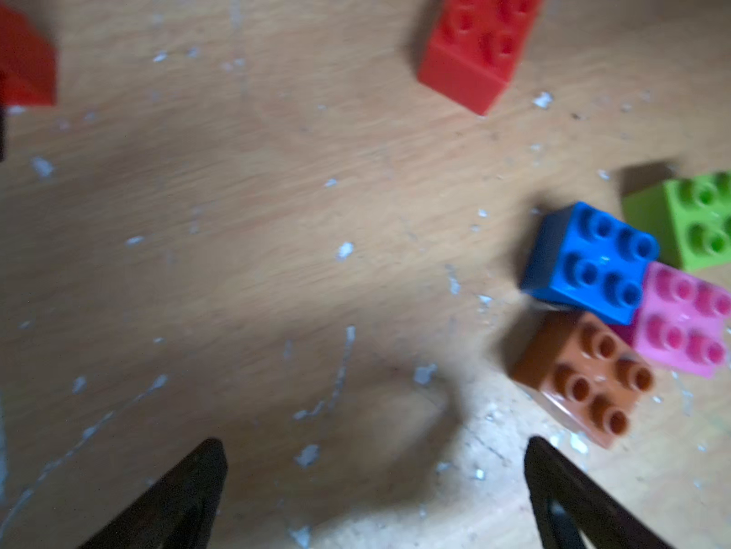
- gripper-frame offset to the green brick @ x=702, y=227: 4.7 inches to the right, 2.1 inches up, 1.7 inches forward
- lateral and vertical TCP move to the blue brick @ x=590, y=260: 2.9 inches to the right, 1.9 inches up
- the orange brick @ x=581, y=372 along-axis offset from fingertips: 0.6 inches
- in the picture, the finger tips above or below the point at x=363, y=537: above
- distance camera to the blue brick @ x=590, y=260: 4.0 inches
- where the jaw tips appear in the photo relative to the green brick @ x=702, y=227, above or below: below
